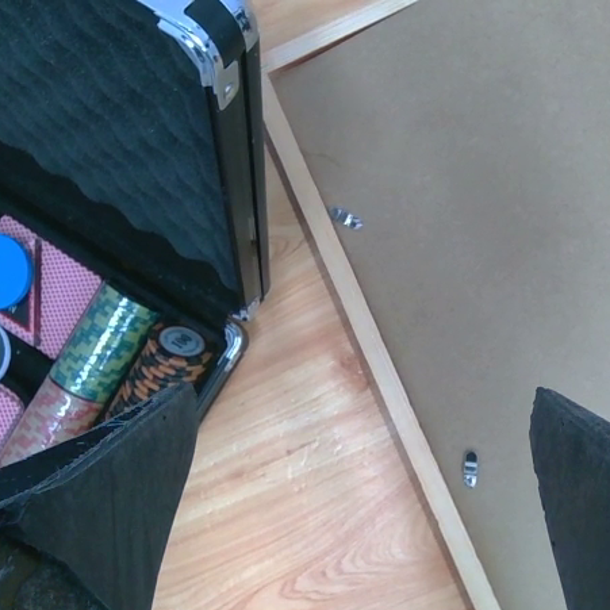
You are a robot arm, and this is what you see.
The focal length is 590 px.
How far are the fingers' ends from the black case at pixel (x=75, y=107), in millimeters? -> 221 millimeters
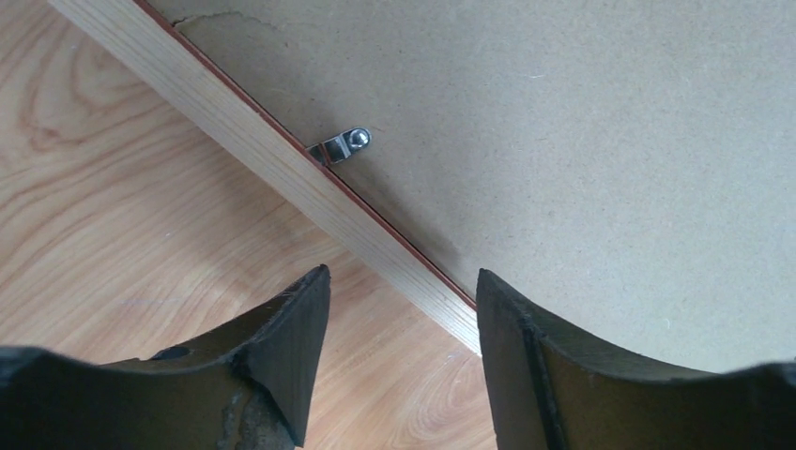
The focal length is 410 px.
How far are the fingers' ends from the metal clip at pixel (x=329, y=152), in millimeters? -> 51 millimeters
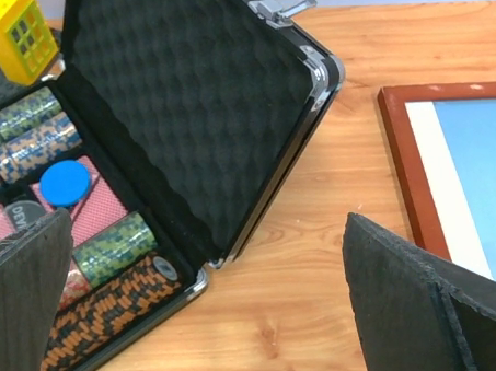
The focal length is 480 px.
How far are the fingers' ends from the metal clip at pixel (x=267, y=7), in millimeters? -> 178 millimeters
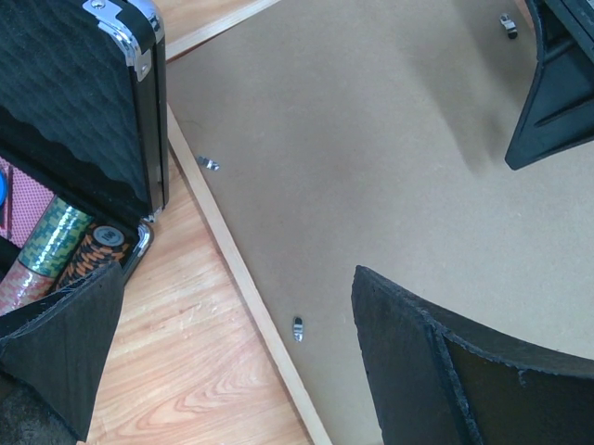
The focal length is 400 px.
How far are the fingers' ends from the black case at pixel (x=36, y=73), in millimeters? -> 222 millimeters
